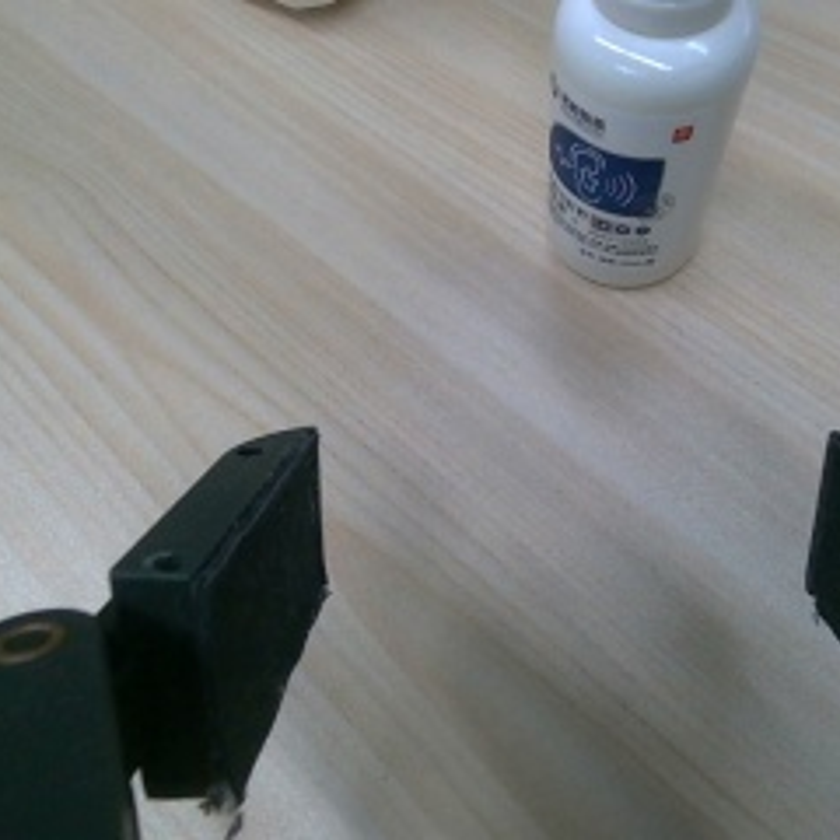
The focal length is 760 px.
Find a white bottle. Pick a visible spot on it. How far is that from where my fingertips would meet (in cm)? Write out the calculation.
Where the fingertips would meet: at (552, 464), depth ≈ 11.2 cm
White bottle: at (656, 57), depth ≈ 10.5 cm
Forward = object depth - fingertip depth = 10.5 - 11.2 = -0.7 cm
Right of the fingertips ≈ 1.4 cm
Down from the fingertips ≈ -5.7 cm
Straight-line distance = √(forward² + right² + down²) = √((-0.7)² + 1.4² + (-5.7)²) = 5.9 cm
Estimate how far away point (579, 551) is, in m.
0.13
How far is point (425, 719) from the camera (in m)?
0.12
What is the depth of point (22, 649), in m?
0.06
